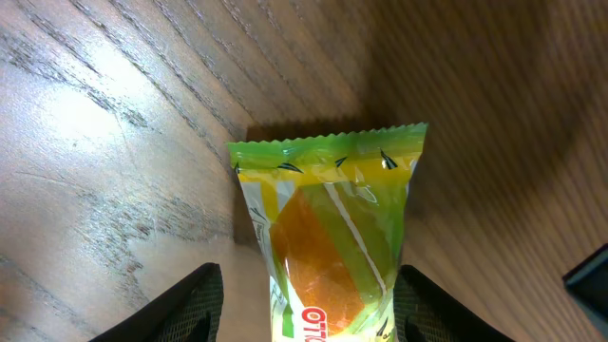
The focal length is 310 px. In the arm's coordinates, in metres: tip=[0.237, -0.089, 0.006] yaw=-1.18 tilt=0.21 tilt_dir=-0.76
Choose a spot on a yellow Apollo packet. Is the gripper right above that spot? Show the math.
Yellow Apollo packet: pixel (324, 183)
Where the gripper would land: (303, 280)
Offset right in the picture ≈ 0.006 m
Offset up in the picture ≈ 0.031 m
Picture right, in the arm's axes = (cos(yaw), sin(yaw)) = (cos(-1.18), sin(-1.18)) = (0.381, -0.925)
Picture up, in the arm's axes = (-sin(yaw), cos(yaw)) = (0.925, 0.381)
Move = offset right × picture right + offset up × picture up = 0.006 × (0.381, -0.925) + 0.031 × (0.925, 0.381) = (0.031, 0.006) m
Target = tip + move = (0.237, -0.089) + (0.031, 0.006) = (0.268, -0.083) m
Distance to move = √(0.031² + 0.006²) = 0.032 m
Lined up (within 0.02 m)? 0.032 ≥ 0.02, so no
